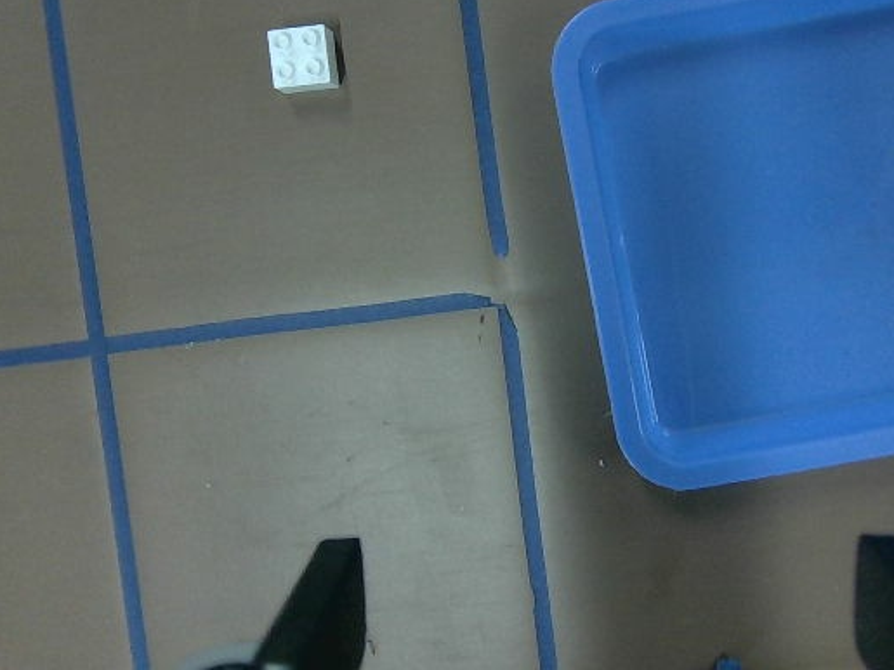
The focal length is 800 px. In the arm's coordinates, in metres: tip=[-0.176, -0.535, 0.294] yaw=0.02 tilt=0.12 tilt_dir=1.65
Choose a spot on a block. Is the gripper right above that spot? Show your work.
Block: at (301, 52)
Where the gripper would land: (582, 359)
Error right in the image: about -0.152 m
Error up in the image: about 0.175 m
Image right, in the arm's axes = (cos(yaw), sin(yaw)) = (cos(0.02), sin(0.02)) = (1.000, 0.020)
Image up, in the arm's axes = (-sin(yaw), cos(yaw)) = (-0.020, 1.000)
Move = error right * image right + error up * image up = -0.152 * (1.000, 0.020) + 0.175 * (-0.020, 1.000) = (-0.155, 0.172) m
Target = tip + move = (-0.176, -0.535) + (-0.155, 0.172) = (-0.331, -0.363) m
Distance to move = sqrt((-0.155)^2 + 0.172^2) = 0.232 m
Lined up (within 0.02 m)? 0.232 >= 0.02, so no
